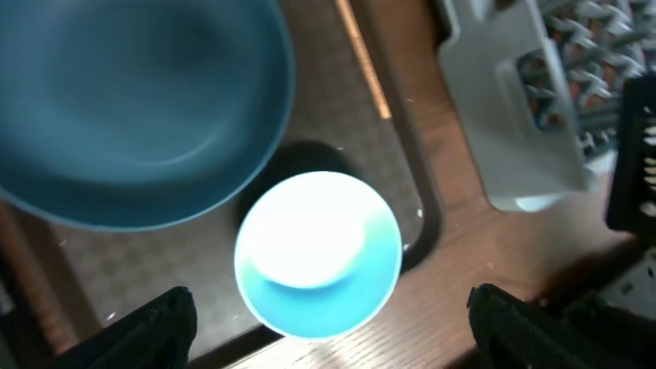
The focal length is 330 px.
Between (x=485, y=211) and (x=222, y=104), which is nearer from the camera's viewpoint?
(x=222, y=104)

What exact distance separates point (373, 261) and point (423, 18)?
0.732 feet

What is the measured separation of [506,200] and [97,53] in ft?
1.15

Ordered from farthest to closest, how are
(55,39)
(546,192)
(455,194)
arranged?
(455,194), (546,192), (55,39)

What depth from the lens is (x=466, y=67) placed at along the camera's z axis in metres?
0.28

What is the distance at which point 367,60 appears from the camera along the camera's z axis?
285 mm

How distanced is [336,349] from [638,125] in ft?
0.85

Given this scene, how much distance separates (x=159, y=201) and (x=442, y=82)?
0.26m

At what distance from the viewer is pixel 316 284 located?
0.28 metres

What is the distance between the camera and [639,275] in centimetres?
34.7

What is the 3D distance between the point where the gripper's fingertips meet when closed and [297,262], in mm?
183

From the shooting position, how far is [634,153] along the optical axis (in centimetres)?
16.2

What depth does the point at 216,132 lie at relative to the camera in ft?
0.84

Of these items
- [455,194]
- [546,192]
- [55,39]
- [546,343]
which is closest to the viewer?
[546,343]

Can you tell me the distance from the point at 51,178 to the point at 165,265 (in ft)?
0.31

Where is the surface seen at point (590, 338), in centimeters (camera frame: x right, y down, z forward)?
(23.8, 14.0, 30.1)

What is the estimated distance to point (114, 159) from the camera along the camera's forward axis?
0.24 m

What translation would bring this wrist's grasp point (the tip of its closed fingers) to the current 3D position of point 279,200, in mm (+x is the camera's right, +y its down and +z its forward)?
(-38, -22, 159)

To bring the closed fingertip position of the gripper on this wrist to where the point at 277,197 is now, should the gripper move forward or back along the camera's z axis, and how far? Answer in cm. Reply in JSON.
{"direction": "forward", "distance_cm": 15.1}

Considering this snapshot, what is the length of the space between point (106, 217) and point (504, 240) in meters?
0.34

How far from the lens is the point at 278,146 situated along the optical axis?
271 mm

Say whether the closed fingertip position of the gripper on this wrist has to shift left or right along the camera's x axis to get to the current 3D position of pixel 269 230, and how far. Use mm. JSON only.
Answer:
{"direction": "left", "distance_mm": 48}

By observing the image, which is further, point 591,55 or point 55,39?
point 591,55

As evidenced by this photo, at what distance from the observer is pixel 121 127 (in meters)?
0.24

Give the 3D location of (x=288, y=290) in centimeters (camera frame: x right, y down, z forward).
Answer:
(-3.4, 8.5, 27.0)

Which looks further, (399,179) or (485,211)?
(485,211)

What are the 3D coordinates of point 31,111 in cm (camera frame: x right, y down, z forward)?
(-19.4, -4.8, 21.3)
